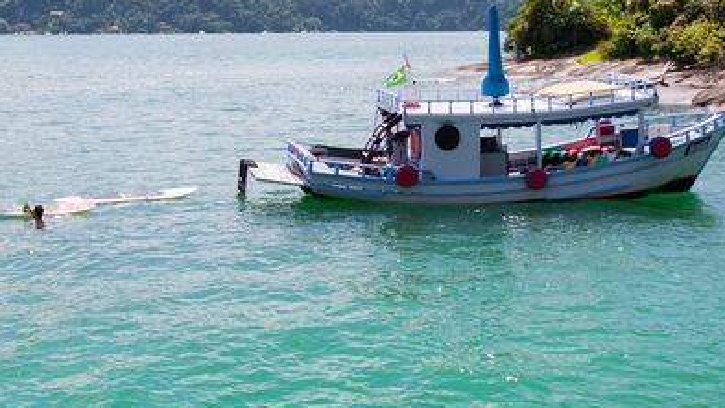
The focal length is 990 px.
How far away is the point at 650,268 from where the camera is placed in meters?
28.2

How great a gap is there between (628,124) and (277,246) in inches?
637

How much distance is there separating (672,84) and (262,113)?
96.9 ft

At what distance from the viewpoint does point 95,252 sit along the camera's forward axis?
29468mm

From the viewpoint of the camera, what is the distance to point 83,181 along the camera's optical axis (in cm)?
4192

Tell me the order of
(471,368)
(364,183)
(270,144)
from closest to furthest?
(471,368)
(364,183)
(270,144)

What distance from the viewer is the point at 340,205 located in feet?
120

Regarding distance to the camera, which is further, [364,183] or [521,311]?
[364,183]

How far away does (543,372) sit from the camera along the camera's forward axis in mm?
20186

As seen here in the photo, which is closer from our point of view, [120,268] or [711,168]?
[120,268]

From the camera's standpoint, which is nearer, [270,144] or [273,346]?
[273,346]

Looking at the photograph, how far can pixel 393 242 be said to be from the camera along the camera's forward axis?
1232 inches

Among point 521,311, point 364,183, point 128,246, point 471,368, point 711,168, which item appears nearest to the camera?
point 471,368

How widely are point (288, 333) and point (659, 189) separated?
793 inches

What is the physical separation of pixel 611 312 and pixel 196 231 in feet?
46.8

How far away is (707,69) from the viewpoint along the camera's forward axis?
74.8 m

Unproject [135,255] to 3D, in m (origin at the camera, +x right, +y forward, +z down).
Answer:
(-6.79, 29.19, 1.55)

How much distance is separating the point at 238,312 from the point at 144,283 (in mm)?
3840

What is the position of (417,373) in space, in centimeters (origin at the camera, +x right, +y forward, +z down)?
(108, 2005, 338)

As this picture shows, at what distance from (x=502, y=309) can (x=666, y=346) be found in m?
4.08

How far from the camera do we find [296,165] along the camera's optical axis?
37.6 meters

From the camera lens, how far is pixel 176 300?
2478 cm

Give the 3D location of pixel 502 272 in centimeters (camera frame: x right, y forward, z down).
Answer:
(384, 2781, 187)
